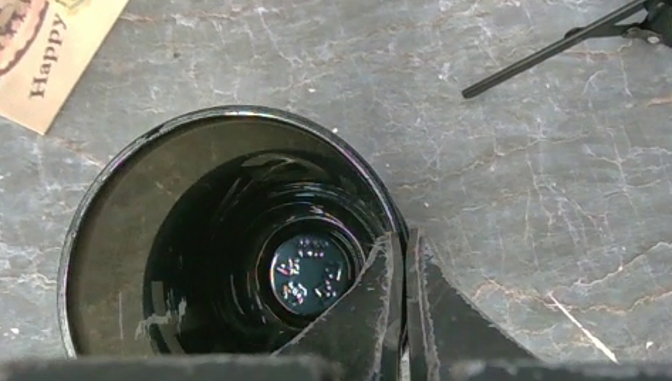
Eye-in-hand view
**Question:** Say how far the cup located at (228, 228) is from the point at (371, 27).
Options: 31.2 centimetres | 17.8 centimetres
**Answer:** 17.8 centimetres

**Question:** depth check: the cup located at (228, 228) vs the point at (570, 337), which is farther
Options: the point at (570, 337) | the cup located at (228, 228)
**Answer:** the point at (570, 337)

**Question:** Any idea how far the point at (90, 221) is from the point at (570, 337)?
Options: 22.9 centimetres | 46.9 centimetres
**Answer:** 22.9 centimetres

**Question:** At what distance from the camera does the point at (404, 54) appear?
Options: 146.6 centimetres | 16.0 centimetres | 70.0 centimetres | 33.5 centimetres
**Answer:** 33.5 centimetres

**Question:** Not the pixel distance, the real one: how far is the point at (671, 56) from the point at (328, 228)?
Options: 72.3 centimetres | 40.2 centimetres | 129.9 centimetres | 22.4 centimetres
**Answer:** 22.4 centimetres

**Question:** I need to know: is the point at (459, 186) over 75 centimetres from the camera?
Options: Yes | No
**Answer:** No

